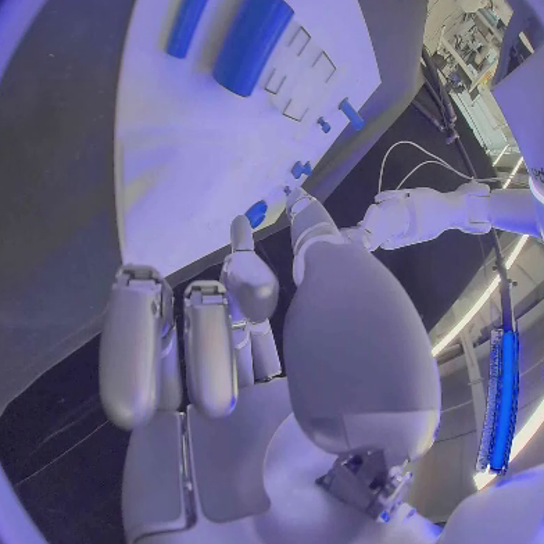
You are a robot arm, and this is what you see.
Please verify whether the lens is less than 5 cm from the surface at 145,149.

no

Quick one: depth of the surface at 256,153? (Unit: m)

Its depth is about 0.225 m.

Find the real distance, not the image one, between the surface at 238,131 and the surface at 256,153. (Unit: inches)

Just about 2.1 in.

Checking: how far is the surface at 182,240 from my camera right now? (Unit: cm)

Roughly 26.2 cm from the viewpoint.

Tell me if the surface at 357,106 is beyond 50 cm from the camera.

no

